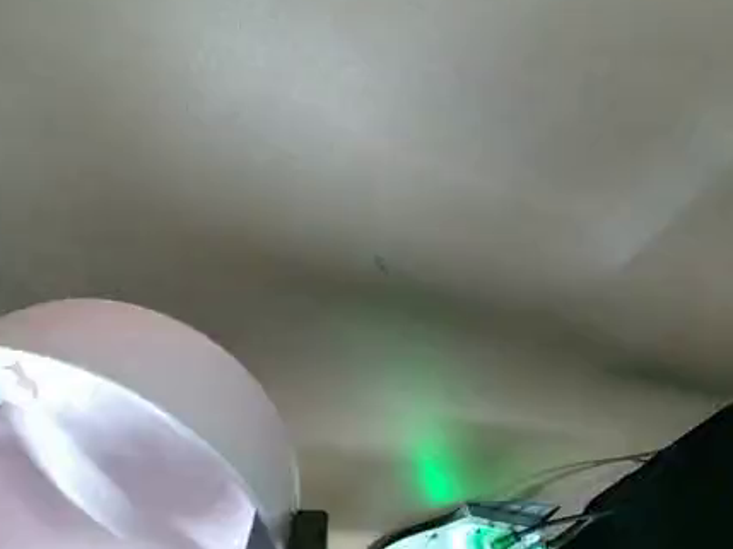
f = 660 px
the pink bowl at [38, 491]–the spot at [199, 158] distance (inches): 7.6
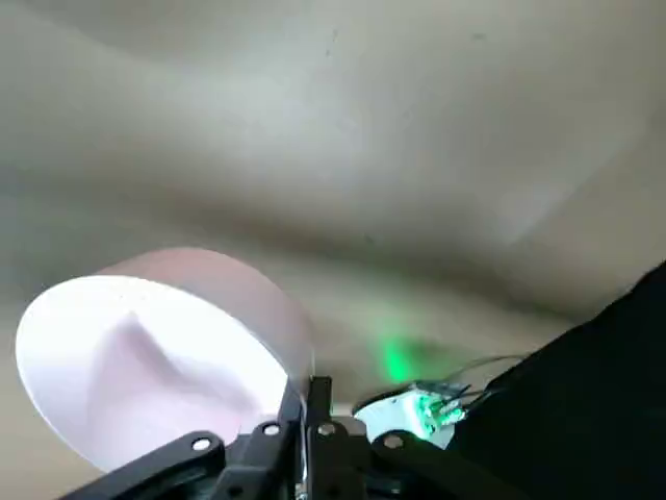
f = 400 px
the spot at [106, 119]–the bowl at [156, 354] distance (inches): 7.0
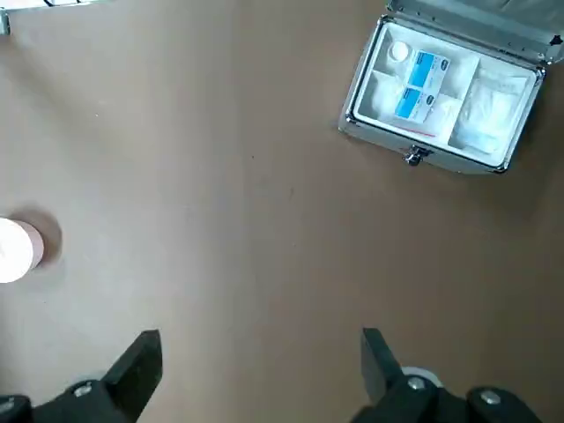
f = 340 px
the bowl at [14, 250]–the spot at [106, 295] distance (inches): 7.4
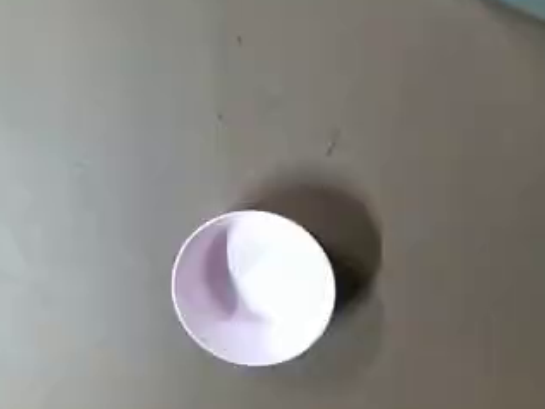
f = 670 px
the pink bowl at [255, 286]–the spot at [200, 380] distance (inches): 3.8
